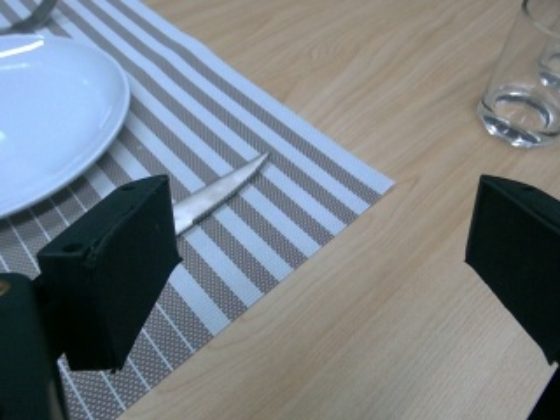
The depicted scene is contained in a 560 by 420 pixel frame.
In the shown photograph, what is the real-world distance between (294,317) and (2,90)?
29.6cm

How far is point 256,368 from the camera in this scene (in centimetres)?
18.7

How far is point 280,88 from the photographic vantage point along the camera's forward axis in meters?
0.318

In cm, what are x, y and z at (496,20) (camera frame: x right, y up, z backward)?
(23.2, 20.4, -39.1)

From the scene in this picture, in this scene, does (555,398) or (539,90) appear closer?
(555,398)

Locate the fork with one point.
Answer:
(37, 16)

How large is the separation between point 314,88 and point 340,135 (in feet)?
0.196

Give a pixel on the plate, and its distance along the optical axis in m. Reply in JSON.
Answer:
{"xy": [9, 123], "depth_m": 0.288}

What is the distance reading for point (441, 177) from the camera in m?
0.259

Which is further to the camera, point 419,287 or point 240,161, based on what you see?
point 240,161

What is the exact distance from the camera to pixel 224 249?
0.743ft

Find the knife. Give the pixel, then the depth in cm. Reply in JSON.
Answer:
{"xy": [219, 191], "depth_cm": 24.6}

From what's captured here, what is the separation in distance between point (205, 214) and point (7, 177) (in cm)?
13.6

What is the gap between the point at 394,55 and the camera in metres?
0.348

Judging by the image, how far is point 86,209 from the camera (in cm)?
24.4

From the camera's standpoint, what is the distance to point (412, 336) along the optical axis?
7.68 inches

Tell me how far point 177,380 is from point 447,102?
284 millimetres

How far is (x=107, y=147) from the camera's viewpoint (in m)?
0.276

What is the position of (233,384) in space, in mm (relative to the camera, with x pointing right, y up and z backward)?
(-22, -84, -183)

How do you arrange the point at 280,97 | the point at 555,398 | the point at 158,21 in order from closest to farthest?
the point at 555,398 → the point at 280,97 → the point at 158,21
